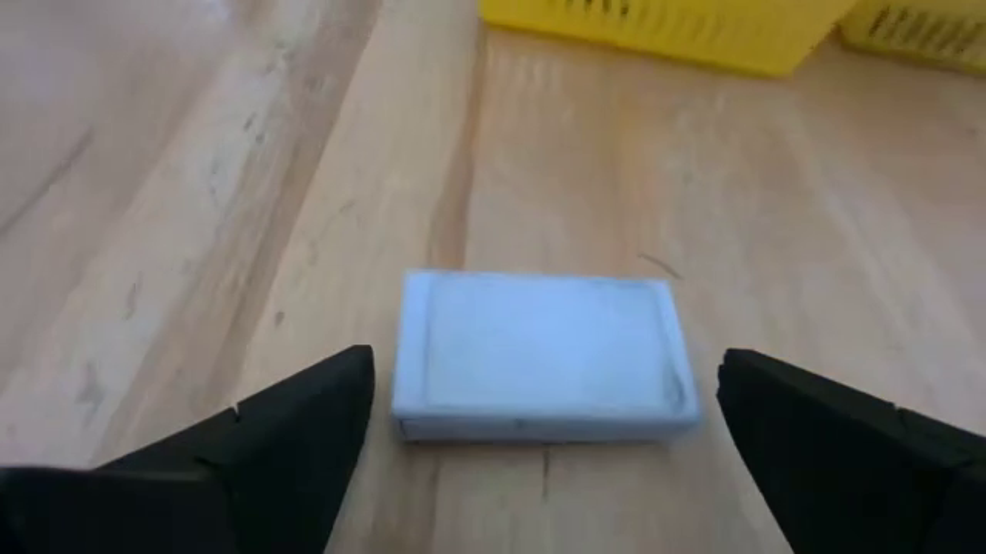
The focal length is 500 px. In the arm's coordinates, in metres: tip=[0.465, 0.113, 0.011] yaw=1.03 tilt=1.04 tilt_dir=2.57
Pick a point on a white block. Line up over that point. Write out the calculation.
White block: at (543, 359)
Spot straight below the gripper: (544, 363)
Error right in the image ≈ -0.002 m
Error up in the image ≈ -0.003 m
Image right, in the arm's axes = (cos(yaw), sin(yaw)) = (cos(1.03), sin(1.03)) = (0.515, 0.857)
Image up, in the arm's axes = (-sin(yaw), cos(yaw)) = (-0.857, 0.515)
Move = error right × image right + error up × image up = -0.002 × (0.515, 0.857) + (-0.003) × (-0.857, 0.515) = (0.002, -0.003) m
Goal = tip + move = (0.465, 0.113) + (0.002, -0.003) = (0.467, 0.110) m
Distance to move = √(0.002² + (-0.003)²) = 0.004 m
Lined up to begin with (within 0.02 m)? 0.004 < 0.02, so yes
